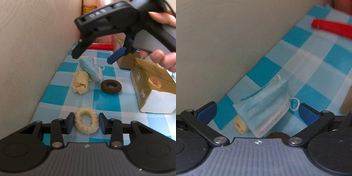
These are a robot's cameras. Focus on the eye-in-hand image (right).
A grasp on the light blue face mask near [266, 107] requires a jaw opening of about 0.052 m.
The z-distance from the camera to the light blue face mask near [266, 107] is 0.164 m.
